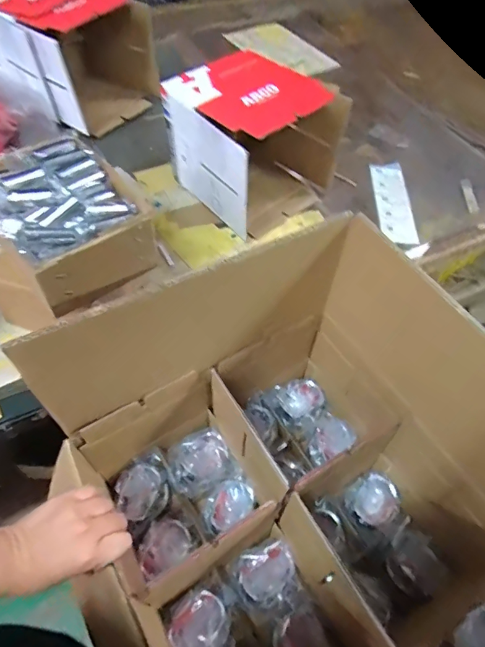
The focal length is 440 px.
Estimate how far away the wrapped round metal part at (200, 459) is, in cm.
63.3
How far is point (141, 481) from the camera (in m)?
0.602
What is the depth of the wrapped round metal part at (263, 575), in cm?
56.2
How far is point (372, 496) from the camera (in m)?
0.609
